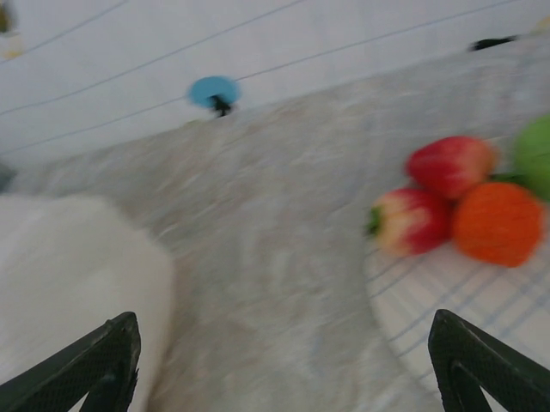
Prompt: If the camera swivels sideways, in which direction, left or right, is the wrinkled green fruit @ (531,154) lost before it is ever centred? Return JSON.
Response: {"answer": "left"}

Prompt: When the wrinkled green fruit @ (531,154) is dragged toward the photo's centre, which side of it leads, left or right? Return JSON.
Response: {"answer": "left"}

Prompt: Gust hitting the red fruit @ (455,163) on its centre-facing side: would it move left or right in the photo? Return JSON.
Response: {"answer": "right"}

